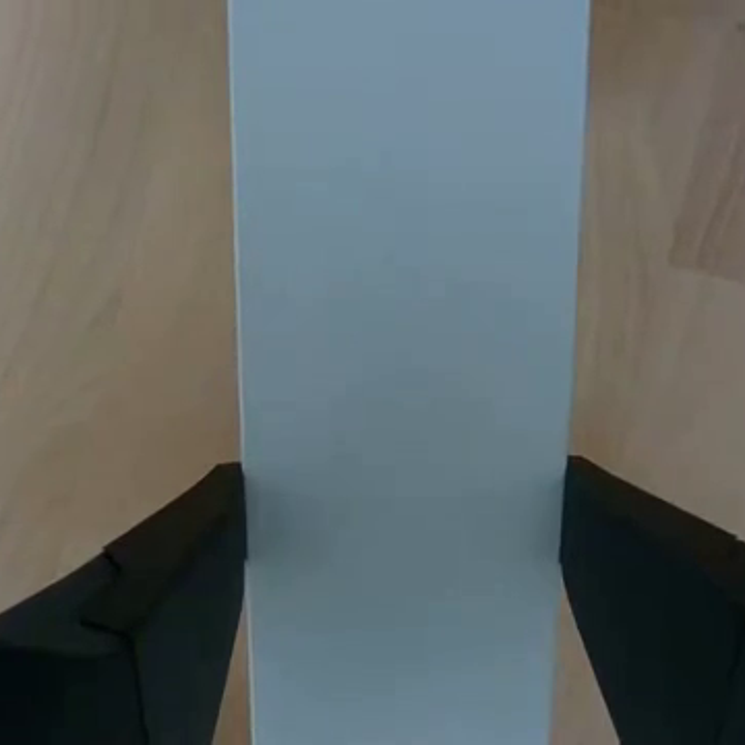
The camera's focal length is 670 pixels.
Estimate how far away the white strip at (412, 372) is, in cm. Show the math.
Actual size: about 4.9 cm
Endpoints: (243, 372), (570, 372)
Apparent size = 570 - 243 = 327 px
Distance = focal length * actual size / apparent size = 670 * 4.9 / 327 = 10.0 cm
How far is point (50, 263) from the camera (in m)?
0.173
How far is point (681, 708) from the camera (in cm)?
7.1
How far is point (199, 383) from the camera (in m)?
0.170
